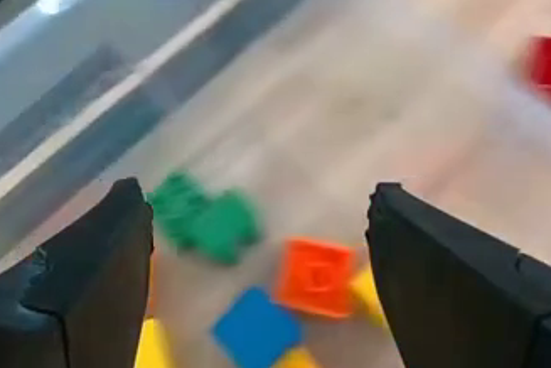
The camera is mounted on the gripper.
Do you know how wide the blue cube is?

32 mm

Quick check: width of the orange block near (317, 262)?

30 mm

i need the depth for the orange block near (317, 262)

257 mm

